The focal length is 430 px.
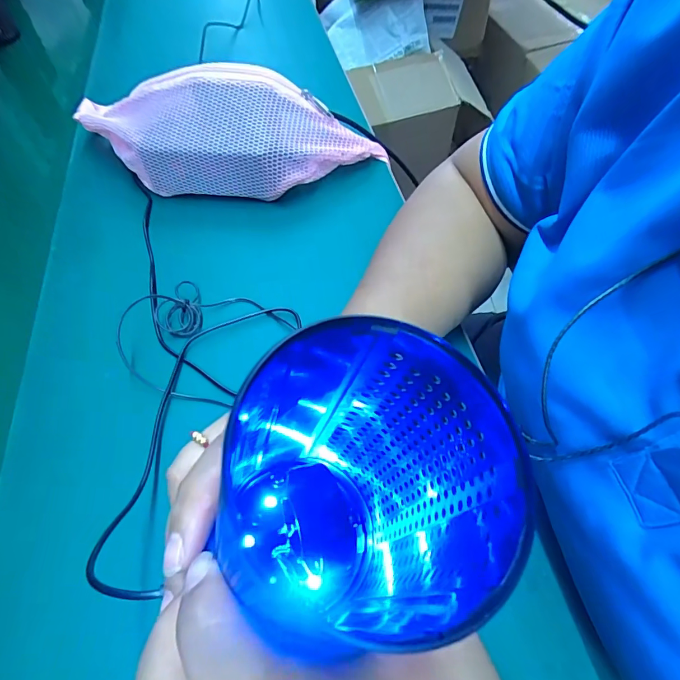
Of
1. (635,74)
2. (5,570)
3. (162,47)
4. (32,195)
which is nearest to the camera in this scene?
(635,74)

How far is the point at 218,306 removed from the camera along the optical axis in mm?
362

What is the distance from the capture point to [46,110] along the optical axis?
780 millimetres

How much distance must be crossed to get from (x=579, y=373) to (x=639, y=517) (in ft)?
0.203

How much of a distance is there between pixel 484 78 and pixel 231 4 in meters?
0.662

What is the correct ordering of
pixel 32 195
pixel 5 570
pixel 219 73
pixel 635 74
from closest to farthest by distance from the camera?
pixel 635 74 → pixel 5 570 → pixel 219 73 → pixel 32 195

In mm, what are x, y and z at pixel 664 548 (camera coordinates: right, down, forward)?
(124, 80, 165)

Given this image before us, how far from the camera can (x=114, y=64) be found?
0.766 metres

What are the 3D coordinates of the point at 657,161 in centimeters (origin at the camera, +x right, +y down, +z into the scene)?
(13.2, -7.4, 17.8)

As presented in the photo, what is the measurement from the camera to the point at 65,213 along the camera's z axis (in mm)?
433

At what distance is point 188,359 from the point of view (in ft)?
1.108

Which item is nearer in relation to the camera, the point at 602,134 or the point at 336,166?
the point at 602,134

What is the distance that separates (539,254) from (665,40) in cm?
10.4

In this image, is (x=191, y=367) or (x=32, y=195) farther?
(x=32, y=195)

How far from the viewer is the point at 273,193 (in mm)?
426

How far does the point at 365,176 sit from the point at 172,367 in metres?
0.275

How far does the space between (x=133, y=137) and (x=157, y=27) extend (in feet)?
1.604

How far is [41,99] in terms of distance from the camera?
30.40 inches

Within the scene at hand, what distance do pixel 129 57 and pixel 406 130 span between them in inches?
21.06

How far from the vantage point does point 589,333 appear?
19.4 cm

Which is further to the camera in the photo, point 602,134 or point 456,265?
point 456,265

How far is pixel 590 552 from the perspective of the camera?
0.621 ft

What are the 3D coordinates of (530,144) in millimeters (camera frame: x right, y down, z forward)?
(115, -118, 260)
